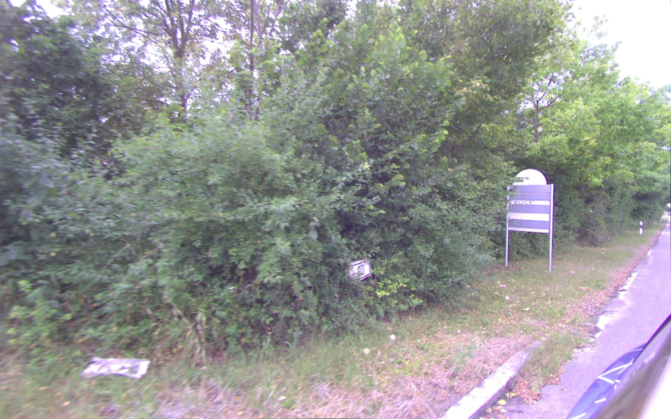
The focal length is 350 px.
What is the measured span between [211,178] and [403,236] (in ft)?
9.12

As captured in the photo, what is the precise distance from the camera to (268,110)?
121 inches

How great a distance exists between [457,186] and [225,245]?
427 cm

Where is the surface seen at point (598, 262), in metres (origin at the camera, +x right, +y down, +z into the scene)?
(7.90, 1.61, 10.25)

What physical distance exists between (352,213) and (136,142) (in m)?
2.25

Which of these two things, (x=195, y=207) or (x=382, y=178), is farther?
(x=382, y=178)

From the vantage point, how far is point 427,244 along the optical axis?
15.6ft

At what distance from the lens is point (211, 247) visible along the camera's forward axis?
3.52m

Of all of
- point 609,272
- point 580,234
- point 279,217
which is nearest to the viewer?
point 279,217

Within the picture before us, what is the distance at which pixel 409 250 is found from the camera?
4696 mm

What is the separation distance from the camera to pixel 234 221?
3061 mm

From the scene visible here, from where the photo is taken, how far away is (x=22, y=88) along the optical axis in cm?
483

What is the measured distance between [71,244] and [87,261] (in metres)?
0.39

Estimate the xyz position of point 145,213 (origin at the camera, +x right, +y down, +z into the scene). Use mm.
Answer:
(-1659, 67, 3106)

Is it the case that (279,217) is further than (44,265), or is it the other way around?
(44,265)

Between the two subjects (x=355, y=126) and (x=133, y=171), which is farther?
(x=355, y=126)

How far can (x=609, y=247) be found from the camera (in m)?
14.9

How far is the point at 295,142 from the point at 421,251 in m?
2.37

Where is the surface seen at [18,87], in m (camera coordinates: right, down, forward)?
(-4.32, -1.57, 4.80)

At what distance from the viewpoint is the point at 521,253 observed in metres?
10.9

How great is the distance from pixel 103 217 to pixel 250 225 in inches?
57.8

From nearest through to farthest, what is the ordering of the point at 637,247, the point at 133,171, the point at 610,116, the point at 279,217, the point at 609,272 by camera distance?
the point at 279,217, the point at 133,171, the point at 609,272, the point at 610,116, the point at 637,247

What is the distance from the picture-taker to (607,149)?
11205mm
